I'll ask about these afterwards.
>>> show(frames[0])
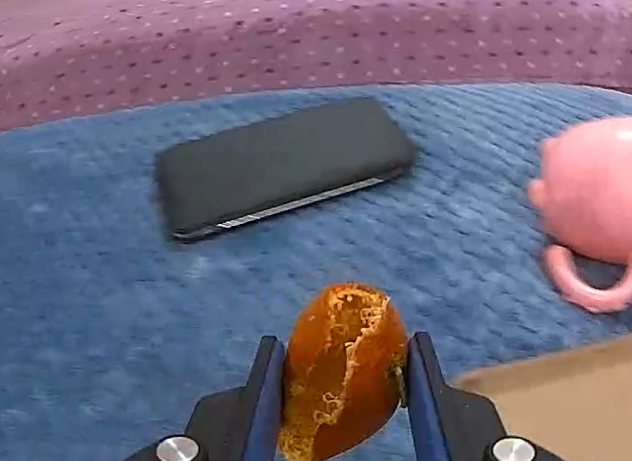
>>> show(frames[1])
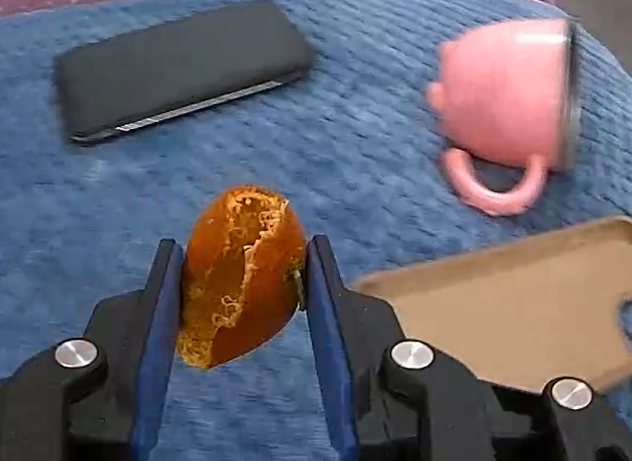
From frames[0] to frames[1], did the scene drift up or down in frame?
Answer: Up
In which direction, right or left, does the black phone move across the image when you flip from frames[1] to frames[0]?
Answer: Right
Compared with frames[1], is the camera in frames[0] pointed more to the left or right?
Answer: Left
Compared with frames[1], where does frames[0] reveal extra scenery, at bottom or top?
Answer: Top
